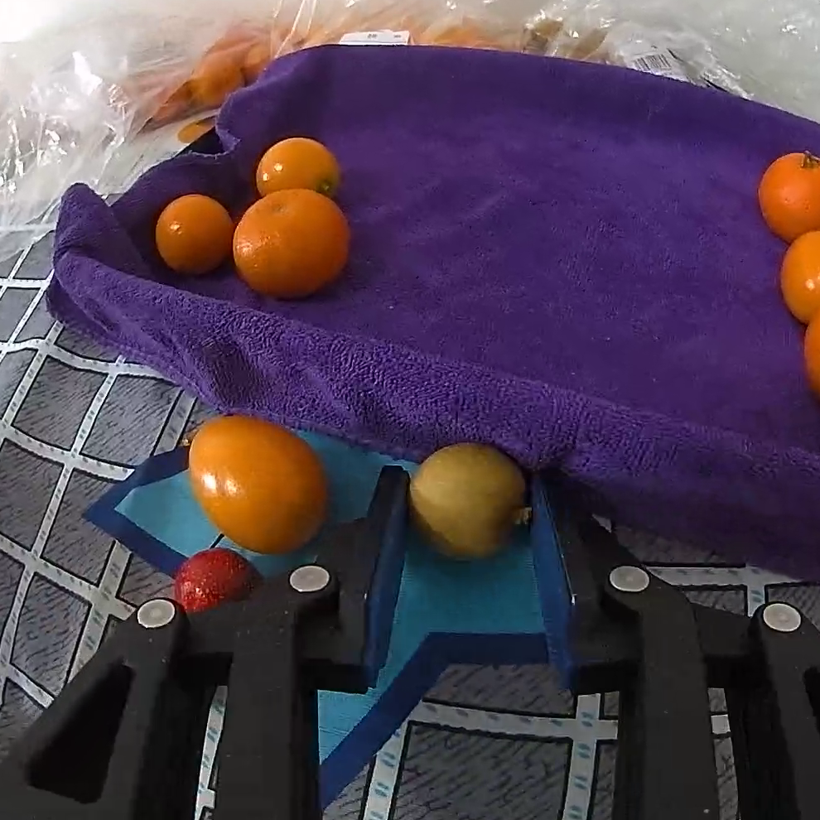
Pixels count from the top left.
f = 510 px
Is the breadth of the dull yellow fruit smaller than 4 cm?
Yes
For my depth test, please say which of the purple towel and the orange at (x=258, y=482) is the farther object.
The purple towel is further away.
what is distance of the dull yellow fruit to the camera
Its depth is about 10.5 cm.
